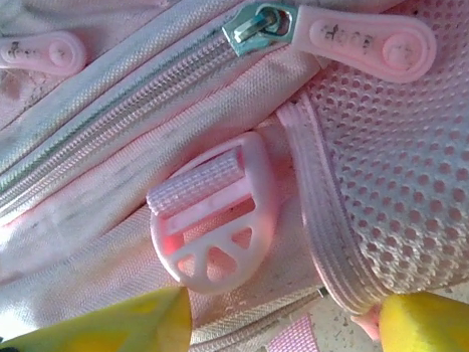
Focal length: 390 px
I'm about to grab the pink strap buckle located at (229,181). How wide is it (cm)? About 3.4 cm, judging by the image.
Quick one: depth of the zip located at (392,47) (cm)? I'd estimate 8.9 cm.
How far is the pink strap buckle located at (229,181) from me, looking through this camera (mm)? Its depth is about 98 mm.
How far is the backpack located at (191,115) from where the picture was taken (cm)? It's about 10.5 cm away.
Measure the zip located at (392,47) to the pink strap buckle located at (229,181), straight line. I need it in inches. I get 2.0 in.
